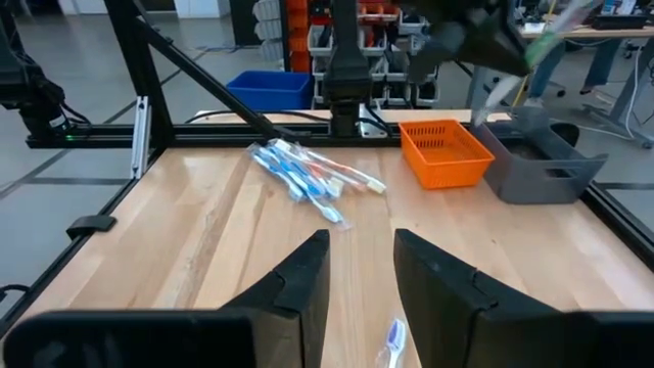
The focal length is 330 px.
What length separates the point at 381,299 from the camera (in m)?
0.364

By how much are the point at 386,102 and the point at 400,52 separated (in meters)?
0.335

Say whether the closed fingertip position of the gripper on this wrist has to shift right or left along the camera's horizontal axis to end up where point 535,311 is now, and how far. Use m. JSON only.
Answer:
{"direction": "right", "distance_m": 0.025}

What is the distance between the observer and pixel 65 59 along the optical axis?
13.145ft

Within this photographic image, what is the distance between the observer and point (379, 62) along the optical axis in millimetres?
2185

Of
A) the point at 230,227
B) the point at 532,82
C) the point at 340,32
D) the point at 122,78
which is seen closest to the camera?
the point at 230,227

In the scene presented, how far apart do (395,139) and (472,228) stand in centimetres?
25.0

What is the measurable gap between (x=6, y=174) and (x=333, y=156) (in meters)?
2.553

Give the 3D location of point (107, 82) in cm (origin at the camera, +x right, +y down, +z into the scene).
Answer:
(-230.0, -107.1, 340.3)

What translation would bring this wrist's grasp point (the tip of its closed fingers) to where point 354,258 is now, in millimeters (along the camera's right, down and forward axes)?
(22, 73, 305)

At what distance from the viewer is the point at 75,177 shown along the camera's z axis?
2.073 m

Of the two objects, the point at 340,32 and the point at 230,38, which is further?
the point at 230,38

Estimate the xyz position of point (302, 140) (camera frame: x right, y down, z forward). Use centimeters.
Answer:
(-5.0, -8.7, 64.6)

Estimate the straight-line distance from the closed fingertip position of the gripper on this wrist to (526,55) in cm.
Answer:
31.2

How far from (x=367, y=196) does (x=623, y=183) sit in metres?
2.269

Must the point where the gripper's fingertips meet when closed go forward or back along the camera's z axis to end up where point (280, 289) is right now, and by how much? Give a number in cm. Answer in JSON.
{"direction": "back", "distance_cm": 4.4}

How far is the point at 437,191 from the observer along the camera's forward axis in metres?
0.528

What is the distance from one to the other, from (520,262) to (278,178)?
0.375 m

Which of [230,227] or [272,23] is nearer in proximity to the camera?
[230,227]

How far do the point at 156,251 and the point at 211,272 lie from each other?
0.088 m

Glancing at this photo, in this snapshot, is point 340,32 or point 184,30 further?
point 184,30

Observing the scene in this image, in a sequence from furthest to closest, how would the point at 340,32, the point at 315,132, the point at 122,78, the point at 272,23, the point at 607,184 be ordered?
the point at 122,78
the point at 272,23
the point at 607,184
the point at 315,132
the point at 340,32

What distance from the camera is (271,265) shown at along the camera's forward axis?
0.407m

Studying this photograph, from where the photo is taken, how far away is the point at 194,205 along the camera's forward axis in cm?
50.6

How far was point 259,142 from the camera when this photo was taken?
649 mm

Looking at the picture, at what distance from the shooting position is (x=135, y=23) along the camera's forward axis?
0.528m

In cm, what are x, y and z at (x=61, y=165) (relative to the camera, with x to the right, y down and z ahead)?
(-180.3, -13.6, 220.5)
